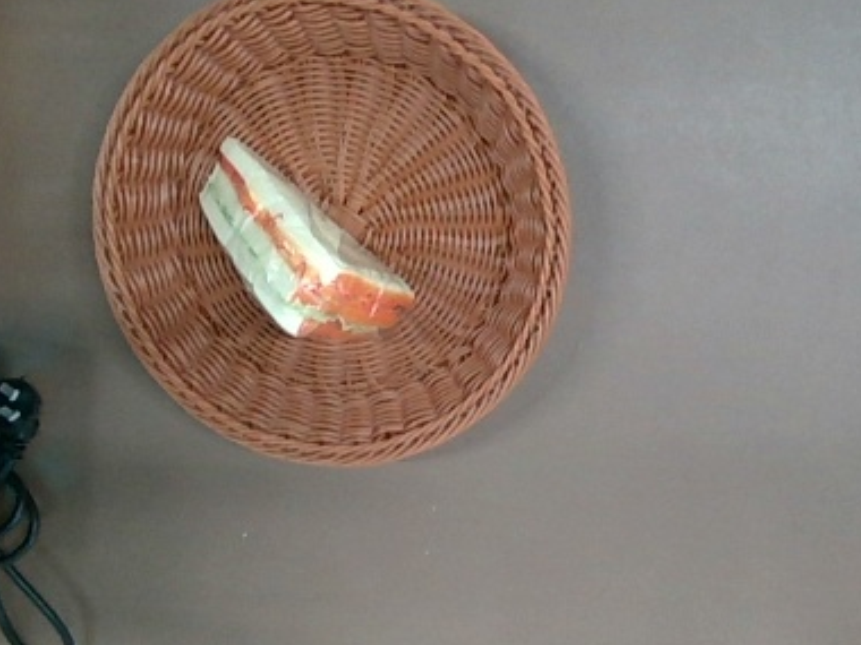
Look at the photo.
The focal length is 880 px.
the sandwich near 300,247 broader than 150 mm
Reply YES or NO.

NO

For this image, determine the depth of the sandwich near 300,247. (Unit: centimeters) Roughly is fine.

~48 cm

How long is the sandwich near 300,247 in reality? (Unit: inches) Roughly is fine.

~6 in

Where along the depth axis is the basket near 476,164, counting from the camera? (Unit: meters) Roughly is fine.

~0.56 m

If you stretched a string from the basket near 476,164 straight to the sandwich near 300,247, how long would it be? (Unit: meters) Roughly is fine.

~0.14 m

